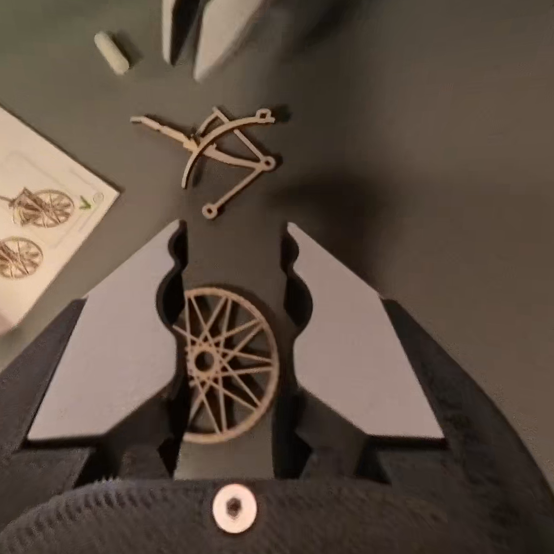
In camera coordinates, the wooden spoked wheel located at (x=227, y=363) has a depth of 16 cm.
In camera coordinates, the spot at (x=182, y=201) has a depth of 18 cm.
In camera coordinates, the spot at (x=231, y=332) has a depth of 16 cm.
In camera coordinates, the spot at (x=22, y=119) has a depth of 20 cm.
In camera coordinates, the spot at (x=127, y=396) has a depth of 7 cm.
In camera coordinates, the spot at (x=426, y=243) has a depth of 17 cm.
